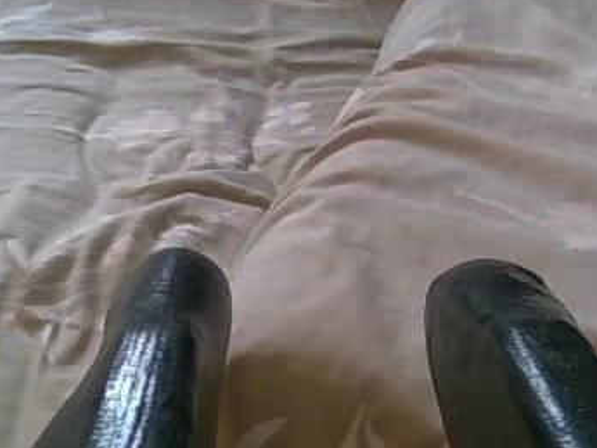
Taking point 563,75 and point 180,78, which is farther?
point 180,78

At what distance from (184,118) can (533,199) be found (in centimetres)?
34.5

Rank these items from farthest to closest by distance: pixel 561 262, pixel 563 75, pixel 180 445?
pixel 563 75
pixel 561 262
pixel 180 445

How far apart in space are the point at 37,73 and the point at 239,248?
0.299 metres

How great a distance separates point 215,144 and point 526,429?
54.2cm

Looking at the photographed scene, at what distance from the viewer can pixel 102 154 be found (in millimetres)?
567

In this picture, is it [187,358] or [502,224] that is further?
[502,224]

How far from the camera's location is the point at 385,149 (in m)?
0.410

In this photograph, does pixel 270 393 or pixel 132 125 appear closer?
pixel 270 393

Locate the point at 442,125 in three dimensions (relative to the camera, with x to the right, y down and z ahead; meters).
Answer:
(0.086, -0.059, 0.426)

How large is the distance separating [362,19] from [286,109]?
19.2cm

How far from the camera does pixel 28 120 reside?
59.2 cm

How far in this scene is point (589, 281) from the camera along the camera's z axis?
1.042 ft

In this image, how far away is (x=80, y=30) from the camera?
0.710 meters

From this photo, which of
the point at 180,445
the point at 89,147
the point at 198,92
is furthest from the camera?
the point at 198,92

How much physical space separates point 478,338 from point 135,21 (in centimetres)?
71.4

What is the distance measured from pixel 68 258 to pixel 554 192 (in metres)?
0.306

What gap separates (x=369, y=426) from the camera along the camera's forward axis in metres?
0.274

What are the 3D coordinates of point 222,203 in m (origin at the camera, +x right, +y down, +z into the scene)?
(-0.059, -0.016, 0.530)

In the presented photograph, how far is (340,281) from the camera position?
1.023ft

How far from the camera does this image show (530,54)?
508 mm

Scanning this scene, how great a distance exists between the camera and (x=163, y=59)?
686 millimetres

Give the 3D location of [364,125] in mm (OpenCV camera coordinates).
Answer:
(40, -62, 442)
